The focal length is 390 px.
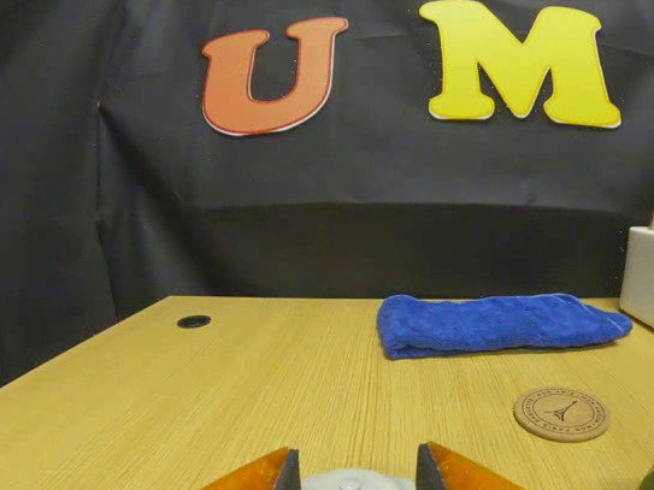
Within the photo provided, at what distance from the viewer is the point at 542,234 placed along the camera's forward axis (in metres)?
0.556

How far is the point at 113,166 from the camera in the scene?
76.1 centimetres

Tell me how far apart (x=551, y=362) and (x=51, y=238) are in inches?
35.62

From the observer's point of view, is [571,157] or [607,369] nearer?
[607,369]

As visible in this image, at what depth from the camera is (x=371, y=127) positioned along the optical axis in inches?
24.69

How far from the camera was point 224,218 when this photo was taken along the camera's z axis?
2.313ft

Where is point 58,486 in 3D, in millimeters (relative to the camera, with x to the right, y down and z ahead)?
(-202, 182, 171)

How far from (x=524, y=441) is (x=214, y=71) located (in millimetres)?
852

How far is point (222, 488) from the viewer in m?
0.097

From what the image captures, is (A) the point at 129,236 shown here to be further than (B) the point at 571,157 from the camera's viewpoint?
Yes

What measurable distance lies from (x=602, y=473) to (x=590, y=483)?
0.054ft

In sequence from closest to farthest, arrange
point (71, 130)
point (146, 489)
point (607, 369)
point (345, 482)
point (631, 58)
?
point (345, 482)
point (146, 489)
point (607, 369)
point (631, 58)
point (71, 130)

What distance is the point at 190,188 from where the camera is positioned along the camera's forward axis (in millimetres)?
722

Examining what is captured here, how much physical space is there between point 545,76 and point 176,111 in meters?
0.705

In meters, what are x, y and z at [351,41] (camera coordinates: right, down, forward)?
(0.036, -0.439, 0.632)

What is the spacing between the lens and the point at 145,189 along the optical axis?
76.3 centimetres

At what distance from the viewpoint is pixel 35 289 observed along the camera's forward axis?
62.9cm

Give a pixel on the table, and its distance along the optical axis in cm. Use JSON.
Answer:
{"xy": [127, 407], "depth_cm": 30.0}
